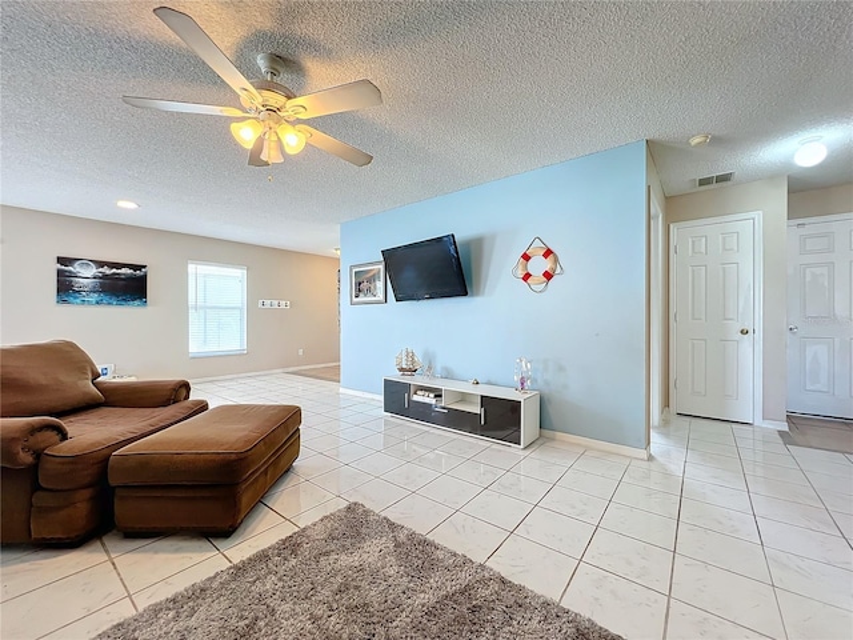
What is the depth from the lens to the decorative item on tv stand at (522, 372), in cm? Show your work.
Opposite edges: (522, 357), (522, 392)
Real size parallel to the image plane ≈ 32.3 cm
Size in the image = 392 - 357 = 35 px
Focal length ≈ 340 px
Depth = focal length × real size / size in the image = 340 × 32.3 / 35 = 313.8 cm
